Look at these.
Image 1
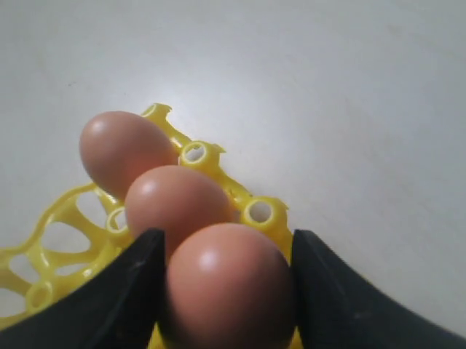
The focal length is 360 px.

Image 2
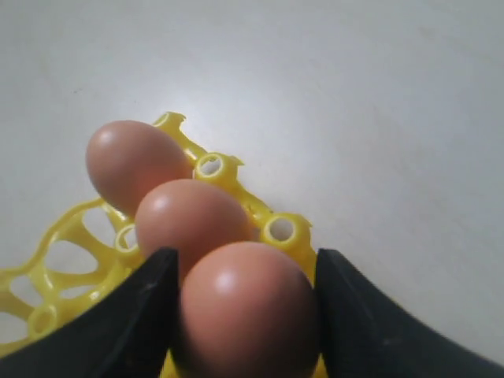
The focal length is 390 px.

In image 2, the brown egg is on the left.
